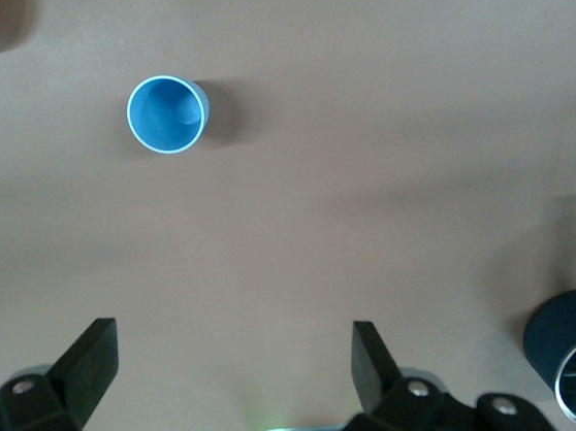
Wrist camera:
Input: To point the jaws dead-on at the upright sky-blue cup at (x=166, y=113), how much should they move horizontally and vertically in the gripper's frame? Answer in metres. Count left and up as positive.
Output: (0.108, 0.109)
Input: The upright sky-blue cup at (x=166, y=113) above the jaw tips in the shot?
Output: yes
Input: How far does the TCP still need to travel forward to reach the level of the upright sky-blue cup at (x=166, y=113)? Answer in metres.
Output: 0.348
